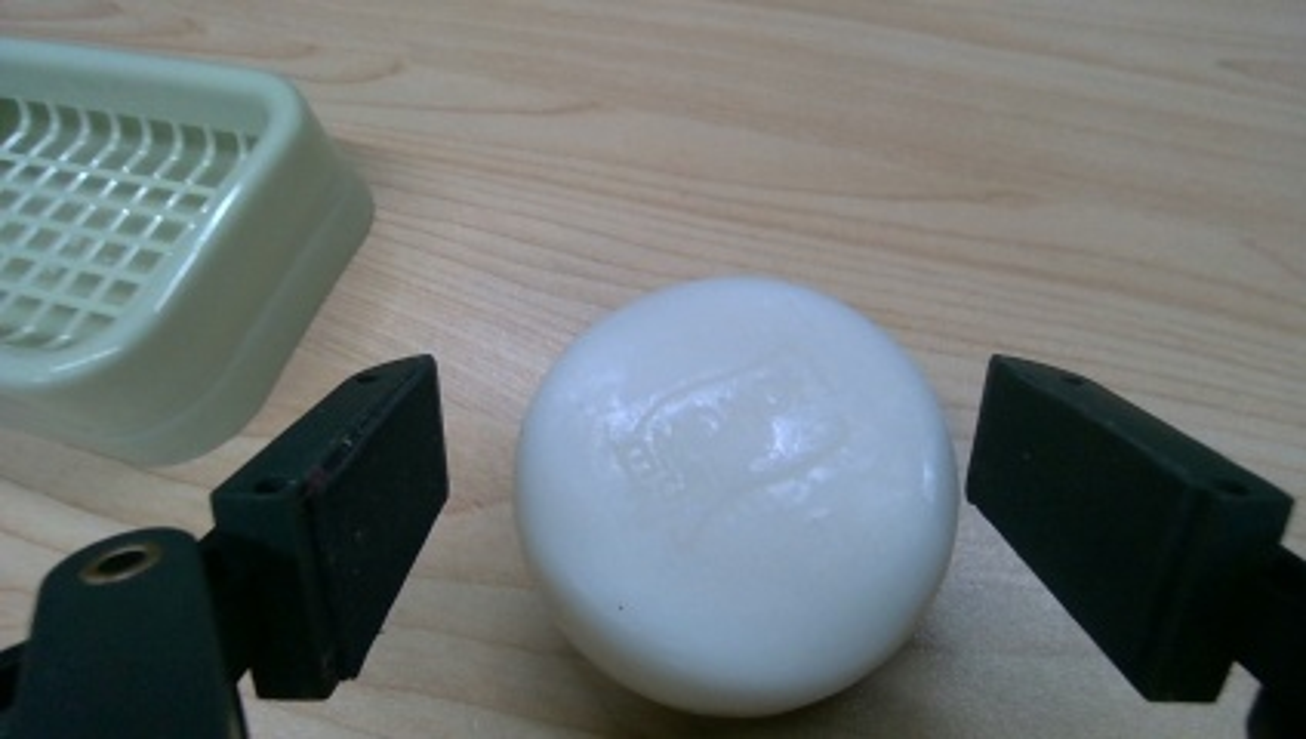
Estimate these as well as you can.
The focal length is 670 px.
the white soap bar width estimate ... 6.2 centimeters
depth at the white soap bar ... 9.3 centimeters
